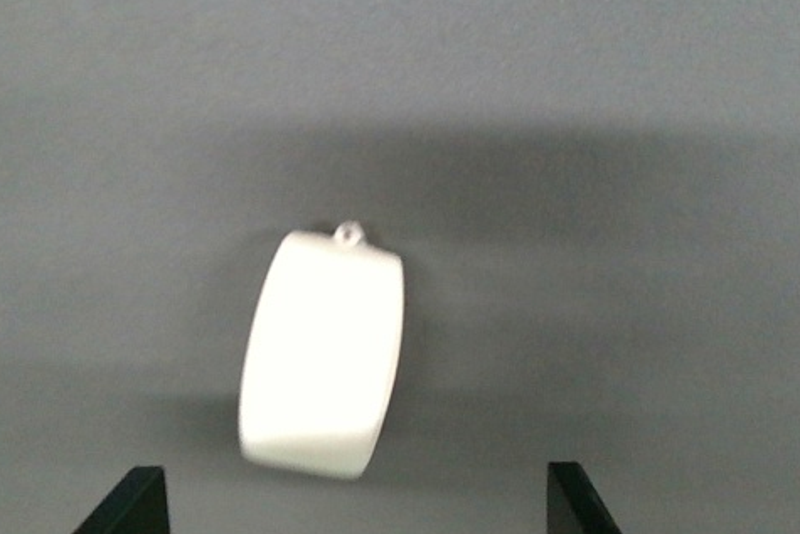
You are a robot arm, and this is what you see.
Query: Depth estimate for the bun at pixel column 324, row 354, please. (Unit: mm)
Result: It's about 154 millimetres away.
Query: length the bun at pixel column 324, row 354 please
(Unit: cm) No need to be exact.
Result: It's 6 centimetres long.
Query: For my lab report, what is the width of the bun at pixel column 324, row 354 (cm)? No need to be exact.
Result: Probably around 4 centimetres.
